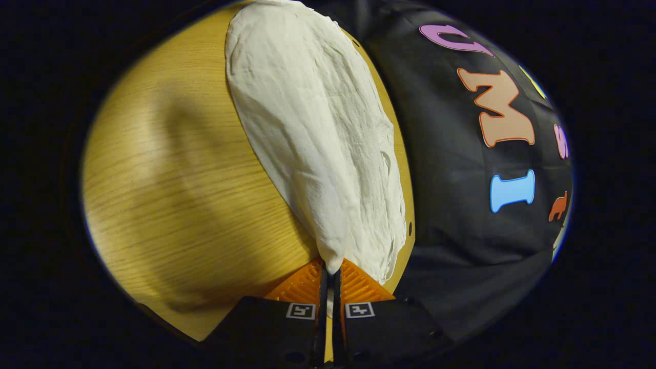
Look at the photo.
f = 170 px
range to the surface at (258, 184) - 3.7 inches
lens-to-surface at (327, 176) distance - 4.7 inches
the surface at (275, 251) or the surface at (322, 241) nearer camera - the surface at (275, 251)
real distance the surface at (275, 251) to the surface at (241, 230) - 1.2 inches
